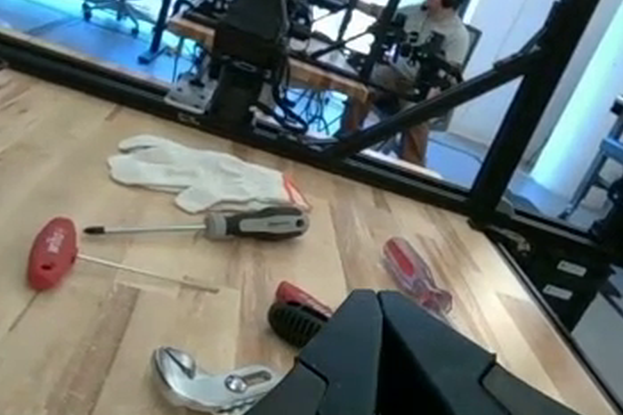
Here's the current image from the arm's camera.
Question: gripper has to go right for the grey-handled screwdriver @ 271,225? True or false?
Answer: False

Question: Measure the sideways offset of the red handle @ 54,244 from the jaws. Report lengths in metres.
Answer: 0.165 left

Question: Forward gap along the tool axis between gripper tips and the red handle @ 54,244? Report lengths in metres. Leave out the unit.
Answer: 0.211

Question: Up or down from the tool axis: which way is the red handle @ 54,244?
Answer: down

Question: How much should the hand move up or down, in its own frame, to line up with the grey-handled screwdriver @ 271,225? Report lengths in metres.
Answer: 0.110 down

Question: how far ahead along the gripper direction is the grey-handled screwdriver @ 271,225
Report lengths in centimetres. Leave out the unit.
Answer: 33.6

